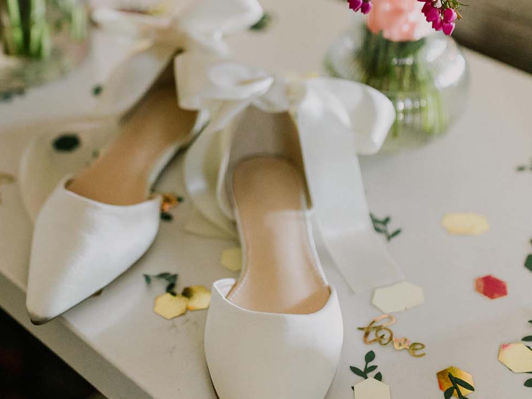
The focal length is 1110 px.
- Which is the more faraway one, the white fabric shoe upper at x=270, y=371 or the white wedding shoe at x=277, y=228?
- The more distant is the white wedding shoe.
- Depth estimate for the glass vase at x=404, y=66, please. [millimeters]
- Somewhere near 695 mm.
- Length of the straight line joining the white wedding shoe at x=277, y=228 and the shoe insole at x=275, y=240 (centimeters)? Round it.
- 1 cm
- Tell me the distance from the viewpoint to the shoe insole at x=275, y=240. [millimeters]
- The camera is 646 mm from the shoe insole at x=275, y=240.
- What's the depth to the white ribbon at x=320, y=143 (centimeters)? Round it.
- Roughly 67 cm from the viewpoint.
